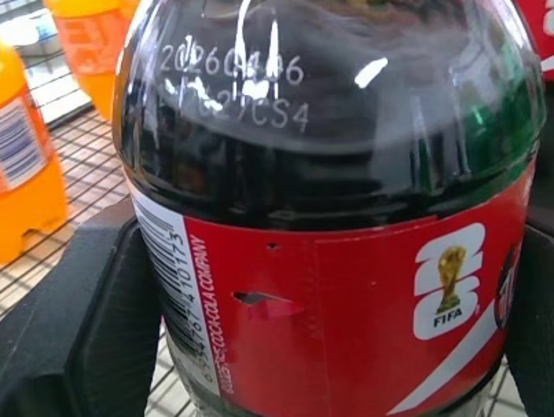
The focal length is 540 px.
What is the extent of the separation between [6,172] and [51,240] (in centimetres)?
5.3

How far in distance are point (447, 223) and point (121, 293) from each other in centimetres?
4.2

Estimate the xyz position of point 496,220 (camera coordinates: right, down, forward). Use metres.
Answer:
(0.025, 0.001, 0.062)

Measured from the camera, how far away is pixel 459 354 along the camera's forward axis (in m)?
0.070

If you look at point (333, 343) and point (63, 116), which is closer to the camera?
point (333, 343)

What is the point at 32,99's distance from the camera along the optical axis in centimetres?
22.5

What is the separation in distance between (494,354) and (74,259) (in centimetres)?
5.9

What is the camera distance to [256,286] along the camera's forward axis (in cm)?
6.1

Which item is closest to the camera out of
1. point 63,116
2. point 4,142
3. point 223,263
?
point 223,263

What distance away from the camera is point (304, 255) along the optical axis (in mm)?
58

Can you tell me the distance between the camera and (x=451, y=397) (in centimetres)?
7.3

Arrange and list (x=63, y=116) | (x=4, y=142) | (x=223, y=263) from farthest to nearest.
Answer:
(x=63, y=116) > (x=4, y=142) > (x=223, y=263)

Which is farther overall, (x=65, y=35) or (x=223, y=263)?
(x=65, y=35)

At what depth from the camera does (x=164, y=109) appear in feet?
0.201

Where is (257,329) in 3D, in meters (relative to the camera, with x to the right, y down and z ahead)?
(-0.002, 0.014, 0.065)

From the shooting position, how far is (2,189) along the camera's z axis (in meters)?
0.220

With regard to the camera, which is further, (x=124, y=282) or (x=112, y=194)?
(x=112, y=194)

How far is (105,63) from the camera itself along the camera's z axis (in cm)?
28.1

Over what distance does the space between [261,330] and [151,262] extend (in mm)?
19

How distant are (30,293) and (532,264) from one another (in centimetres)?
6.7

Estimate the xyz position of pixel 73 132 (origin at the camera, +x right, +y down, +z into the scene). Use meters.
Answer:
(-0.132, -0.049, 0.347)

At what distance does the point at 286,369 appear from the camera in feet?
0.221
